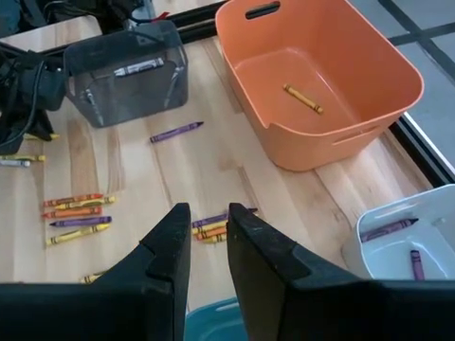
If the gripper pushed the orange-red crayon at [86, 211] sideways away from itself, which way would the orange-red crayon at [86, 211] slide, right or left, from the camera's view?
Left.

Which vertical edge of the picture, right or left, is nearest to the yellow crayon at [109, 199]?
Left.

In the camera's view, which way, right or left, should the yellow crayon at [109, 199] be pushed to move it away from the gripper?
Left.

